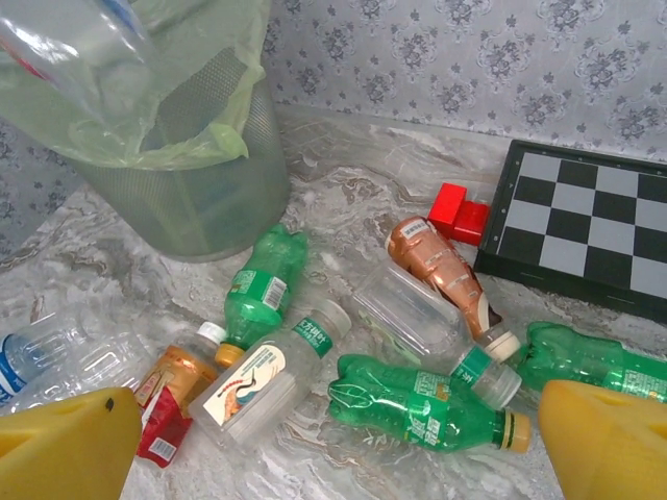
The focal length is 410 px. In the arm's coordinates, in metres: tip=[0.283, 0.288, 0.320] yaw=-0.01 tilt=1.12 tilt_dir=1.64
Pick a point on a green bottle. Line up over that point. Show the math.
Green bottle: pixel (427, 401)
Spot straight below the gripper: below the image
Gap right in the image ≈ 0.034 m
Gap up in the image ≈ 0.075 m
Image right, in the arm's axes = (cos(yaw), sin(yaw)) = (cos(-0.01), sin(-0.01)) = (1.000, -0.010)
Image up, in the arm's axes = (-sin(yaw), cos(yaw)) = (0.010, 1.000)
Move = gap right × image right + gap up × image up = 0.034 × (1.000, -0.010) + 0.075 × (0.010, 1.000) = (0.035, 0.075) m
Target = tip + move = (0.283, 0.288) + (0.035, 0.075) = (0.318, 0.363) m
Distance to move = √(0.035² + 0.075²) = 0.083 m
Lined up already (within 0.02 m)? 0.083 ≥ 0.02, so no
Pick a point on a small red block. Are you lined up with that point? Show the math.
Small red block: pixel (456, 214)
Spot straight below the gripper: below the image
Gap right in the image ≈ 0.101 m
Gap up in the image ≈ 0.294 m
Image right, in the arm's axes = (cos(yaw), sin(yaw)) = (cos(-0.01), sin(-0.01)) = (1.000, -0.010)
Image up, in the arm's axes = (-sin(yaw), cos(yaw)) = (0.010, 1.000)
Move = gap right × image right + gap up × image up = 0.101 × (1.000, -0.010) + 0.294 × (0.010, 1.000) = (0.104, 0.293) m
Target = tip + move = (0.283, 0.288) + (0.104, 0.293) = (0.387, 0.581) m
Distance to move = √(0.104² + 0.293²) = 0.311 m
Lined up (within 0.02 m)? 0.311 ≥ 0.02, so no
